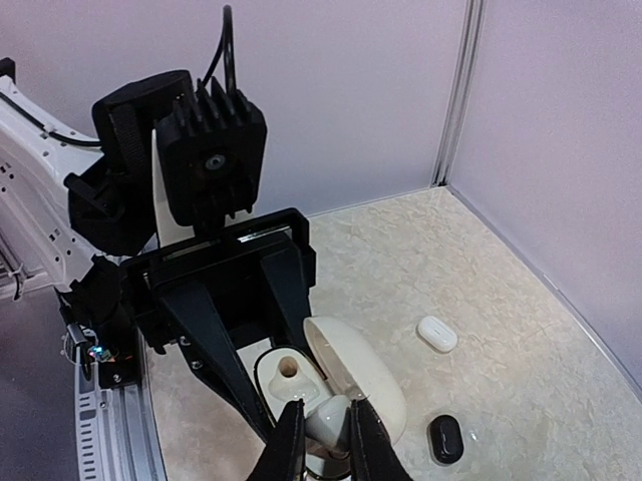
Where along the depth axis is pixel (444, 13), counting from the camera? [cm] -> approximately 56.0cm
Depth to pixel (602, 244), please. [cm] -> approximately 46.1cm
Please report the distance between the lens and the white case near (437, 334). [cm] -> approximately 47.3cm
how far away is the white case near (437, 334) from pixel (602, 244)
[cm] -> approximately 34.7cm
